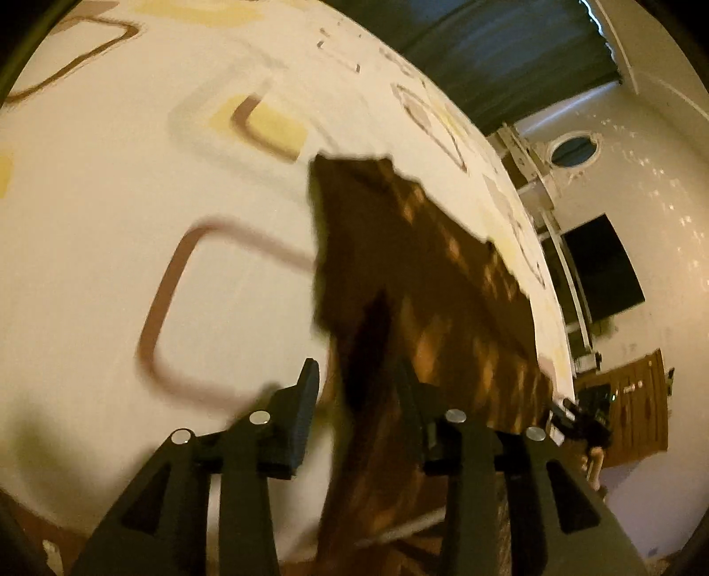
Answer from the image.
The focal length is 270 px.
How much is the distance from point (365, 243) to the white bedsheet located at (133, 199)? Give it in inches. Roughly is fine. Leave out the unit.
6

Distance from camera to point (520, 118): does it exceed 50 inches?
yes

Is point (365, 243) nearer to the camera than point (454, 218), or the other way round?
point (365, 243)

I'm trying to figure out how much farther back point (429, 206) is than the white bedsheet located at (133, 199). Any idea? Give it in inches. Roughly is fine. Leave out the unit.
8

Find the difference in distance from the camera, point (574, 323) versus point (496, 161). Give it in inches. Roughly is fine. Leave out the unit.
12

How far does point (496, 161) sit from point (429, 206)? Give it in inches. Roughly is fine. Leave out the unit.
50

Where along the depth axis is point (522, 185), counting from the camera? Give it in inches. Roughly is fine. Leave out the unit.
79

